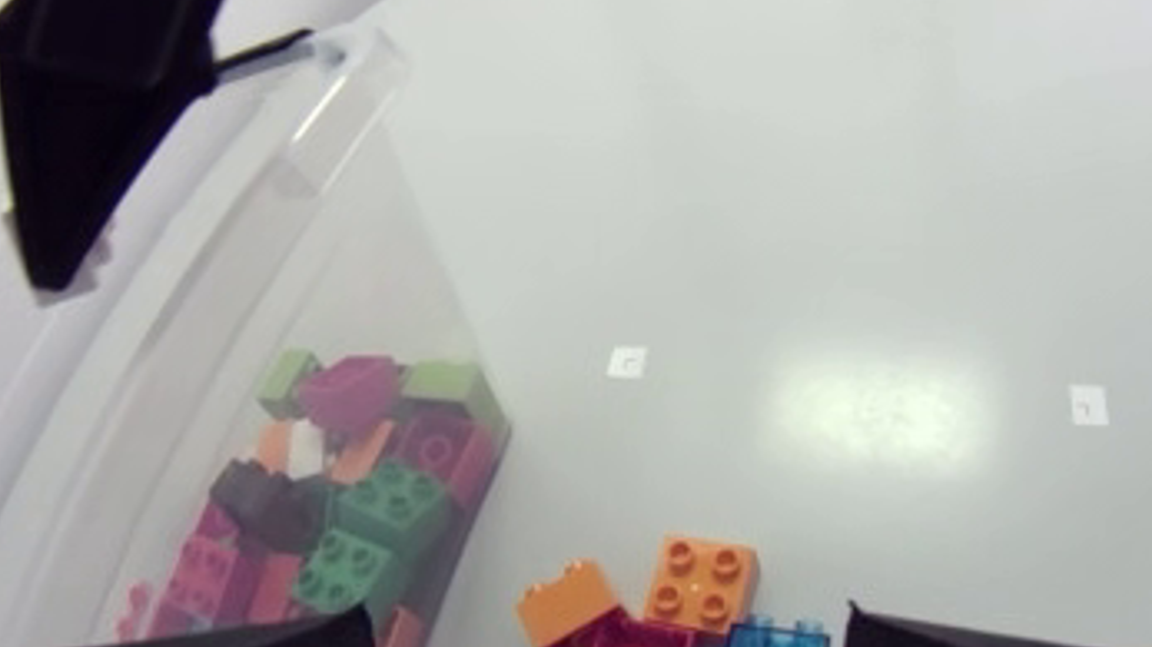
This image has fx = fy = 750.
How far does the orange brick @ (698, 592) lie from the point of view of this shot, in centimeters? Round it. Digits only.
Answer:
24
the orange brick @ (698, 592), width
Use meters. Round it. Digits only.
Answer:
0.03
